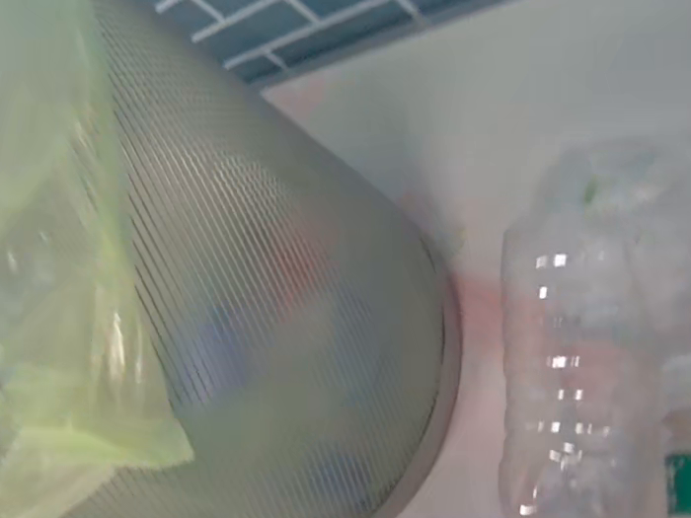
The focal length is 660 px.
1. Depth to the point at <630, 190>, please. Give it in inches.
13.6
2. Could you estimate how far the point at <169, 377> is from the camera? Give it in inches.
8.3
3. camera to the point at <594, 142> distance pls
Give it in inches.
14.3
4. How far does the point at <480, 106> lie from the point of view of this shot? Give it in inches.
16.1
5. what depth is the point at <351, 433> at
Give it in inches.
11.7
